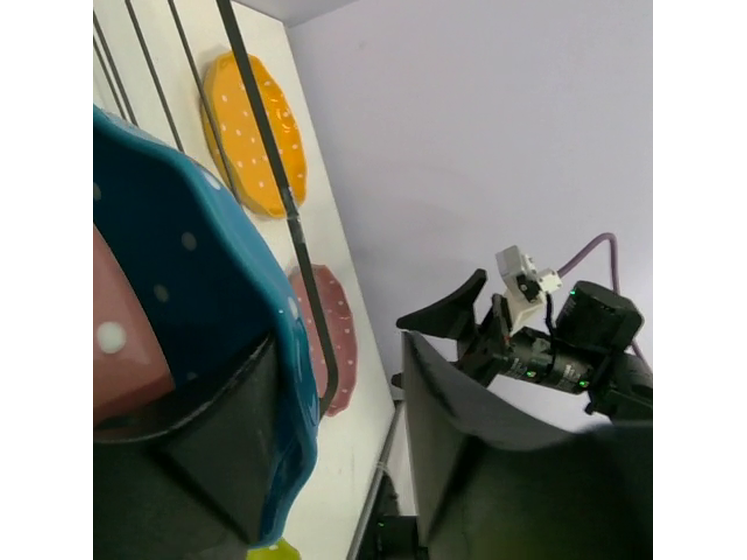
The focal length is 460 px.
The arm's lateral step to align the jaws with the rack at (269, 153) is 0.063 meters to the left.
